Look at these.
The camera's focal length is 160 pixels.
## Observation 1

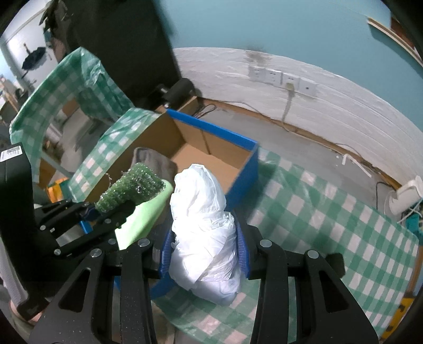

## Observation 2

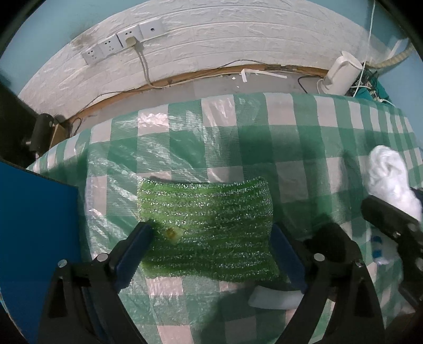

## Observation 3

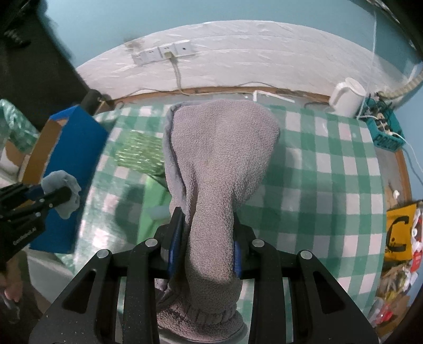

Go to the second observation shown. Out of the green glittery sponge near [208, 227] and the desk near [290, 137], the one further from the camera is the desk.
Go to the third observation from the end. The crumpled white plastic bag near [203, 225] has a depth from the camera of 8.9 cm.
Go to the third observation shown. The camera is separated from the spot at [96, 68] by 69.9 cm.
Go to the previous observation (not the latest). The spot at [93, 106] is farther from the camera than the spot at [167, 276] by 50.1 cm.
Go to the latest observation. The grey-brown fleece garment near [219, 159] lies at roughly 10.8 cm from the camera.
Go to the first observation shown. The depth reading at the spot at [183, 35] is 66.4 cm.
